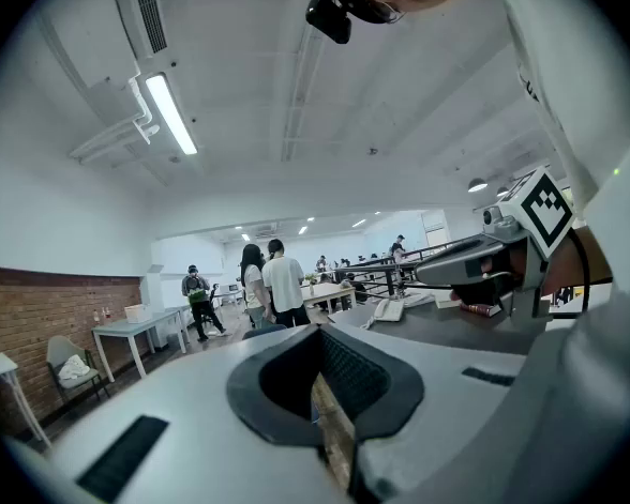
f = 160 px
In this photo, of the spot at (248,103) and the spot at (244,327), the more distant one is the spot at (244,327).
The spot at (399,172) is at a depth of 13.0 feet.
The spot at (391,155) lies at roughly 12.3 feet from the camera.
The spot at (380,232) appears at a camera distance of 17.9 feet.
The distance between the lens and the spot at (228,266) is 17.5 feet.
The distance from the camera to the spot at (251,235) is 17.2 feet.
